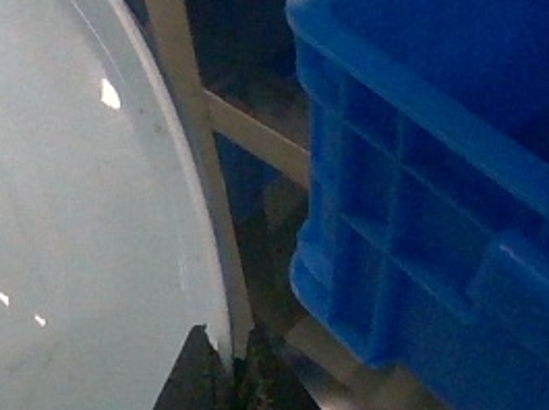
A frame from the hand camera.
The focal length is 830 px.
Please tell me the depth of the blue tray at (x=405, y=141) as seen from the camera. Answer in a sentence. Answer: The blue tray at (x=405, y=141) appears at a camera distance of 27.4 centimetres.
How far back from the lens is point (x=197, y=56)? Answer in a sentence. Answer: Point (x=197, y=56) appears at a camera distance of 49.8 centimetres.
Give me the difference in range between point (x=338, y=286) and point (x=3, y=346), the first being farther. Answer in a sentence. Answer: The offset in depth of point (x=338, y=286) relative to point (x=3, y=346) is 24.1 centimetres.
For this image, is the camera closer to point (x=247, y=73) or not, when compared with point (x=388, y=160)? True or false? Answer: false
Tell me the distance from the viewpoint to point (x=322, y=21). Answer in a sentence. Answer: Point (x=322, y=21) lies at roughly 28.4 centimetres from the camera.
